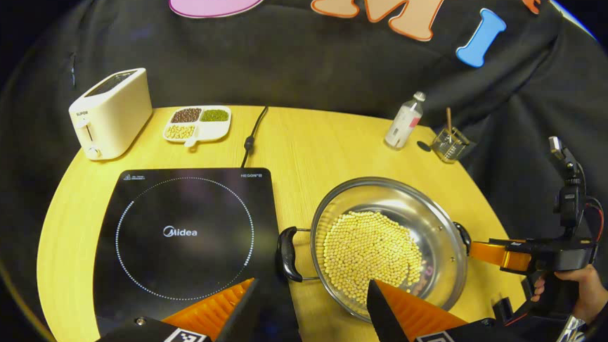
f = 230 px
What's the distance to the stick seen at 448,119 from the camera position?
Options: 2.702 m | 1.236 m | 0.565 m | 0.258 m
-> 0.565 m
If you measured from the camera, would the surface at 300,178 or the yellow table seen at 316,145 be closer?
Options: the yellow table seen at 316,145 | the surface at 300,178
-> the surface at 300,178
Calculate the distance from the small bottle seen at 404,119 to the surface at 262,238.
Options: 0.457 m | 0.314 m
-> 0.457 m
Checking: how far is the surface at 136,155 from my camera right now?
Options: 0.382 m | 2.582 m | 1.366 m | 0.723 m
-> 0.382 m
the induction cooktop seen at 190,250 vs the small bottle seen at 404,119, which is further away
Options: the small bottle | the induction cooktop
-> the small bottle
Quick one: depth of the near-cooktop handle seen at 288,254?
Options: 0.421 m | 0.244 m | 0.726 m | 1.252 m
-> 0.244 m
